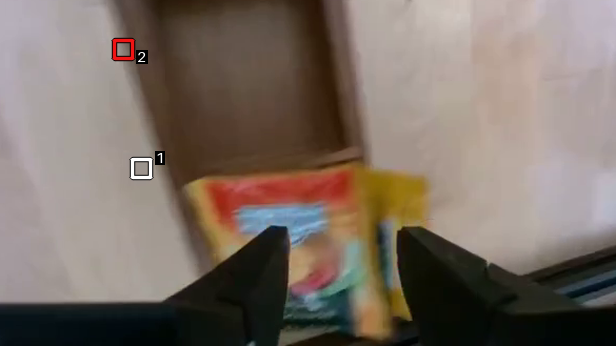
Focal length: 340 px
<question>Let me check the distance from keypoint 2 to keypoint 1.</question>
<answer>5.6 centimeters</answer>
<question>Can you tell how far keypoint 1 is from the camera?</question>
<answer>16.9 centimeters</answer>
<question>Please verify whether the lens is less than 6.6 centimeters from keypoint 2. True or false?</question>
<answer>false</answer>
